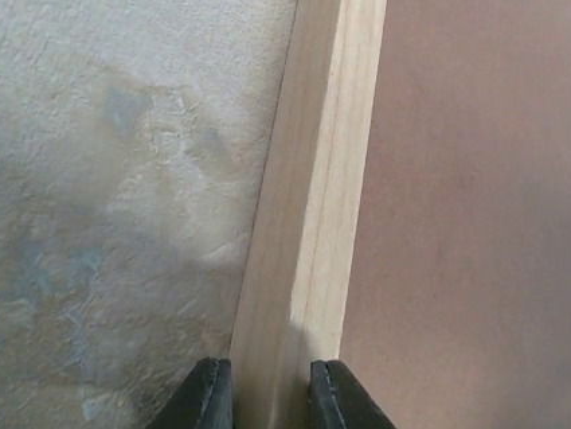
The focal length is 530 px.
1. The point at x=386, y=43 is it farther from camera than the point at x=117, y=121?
yes
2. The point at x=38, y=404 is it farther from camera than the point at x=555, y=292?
no
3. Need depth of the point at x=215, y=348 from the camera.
4 inches.
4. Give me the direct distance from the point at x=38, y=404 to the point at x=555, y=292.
About 7 inches apart.
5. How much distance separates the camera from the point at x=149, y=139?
The depth is 4 inches.
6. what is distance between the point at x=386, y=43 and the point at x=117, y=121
I get 3 inches.
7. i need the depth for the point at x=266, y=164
Looks like 4 inches.
